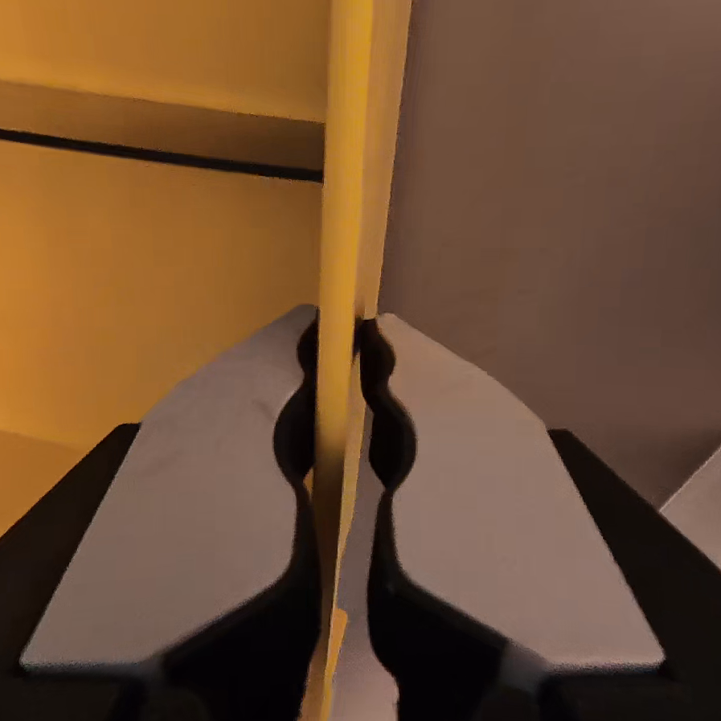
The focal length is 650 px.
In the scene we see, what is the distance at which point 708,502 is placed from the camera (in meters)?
0.20

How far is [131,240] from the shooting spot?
0.20m

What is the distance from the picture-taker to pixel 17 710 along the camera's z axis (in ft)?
0.20

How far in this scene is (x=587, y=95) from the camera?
0.558 feet

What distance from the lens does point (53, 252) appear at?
0.21 metres

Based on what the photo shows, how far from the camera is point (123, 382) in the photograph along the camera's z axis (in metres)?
0.22

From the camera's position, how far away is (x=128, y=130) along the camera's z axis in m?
0.17

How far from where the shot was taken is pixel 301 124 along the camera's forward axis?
6.80 inches

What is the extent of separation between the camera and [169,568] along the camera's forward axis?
0.242 ft
